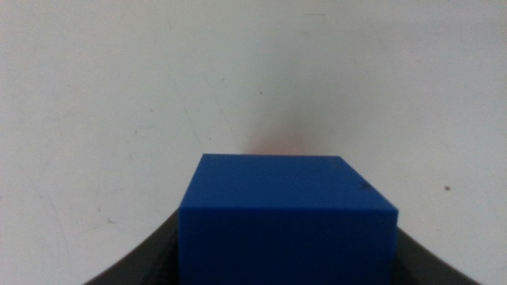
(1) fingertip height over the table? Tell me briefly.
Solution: The tips are 0.146 m up.
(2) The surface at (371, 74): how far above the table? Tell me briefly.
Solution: It's 0.000 m up.
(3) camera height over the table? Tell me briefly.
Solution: It's 0.265 m up.
